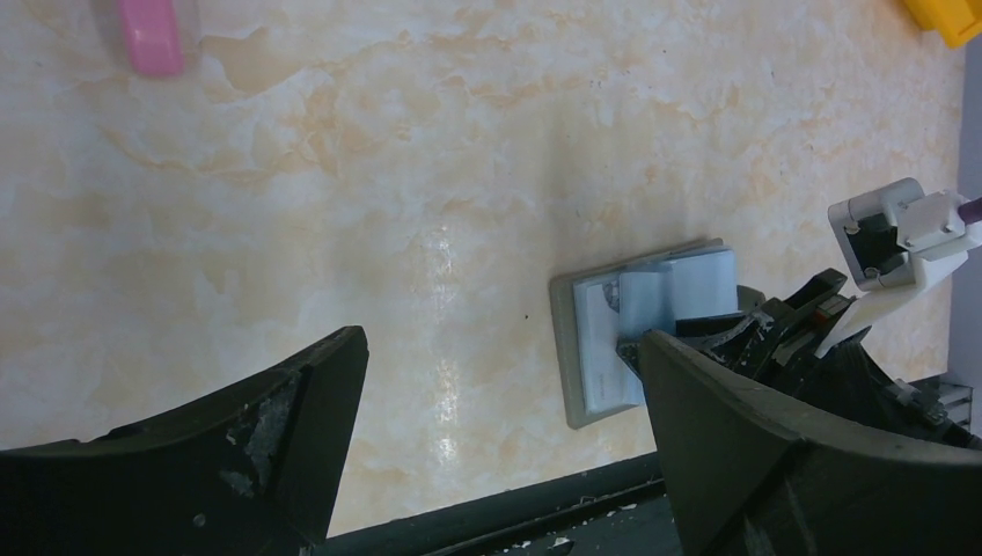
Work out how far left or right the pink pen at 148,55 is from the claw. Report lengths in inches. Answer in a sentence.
The horizontal offset in the image from the tool tip to the pink pen at 148,55 is 6 in left.

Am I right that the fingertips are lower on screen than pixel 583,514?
No.

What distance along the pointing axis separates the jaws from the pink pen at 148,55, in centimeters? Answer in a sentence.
Only counting the approach direction, the pink pen at 148,55 is forward of the fingertip plane by 11 cm.

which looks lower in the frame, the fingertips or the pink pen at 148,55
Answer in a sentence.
The fingertips are lower in the frame.

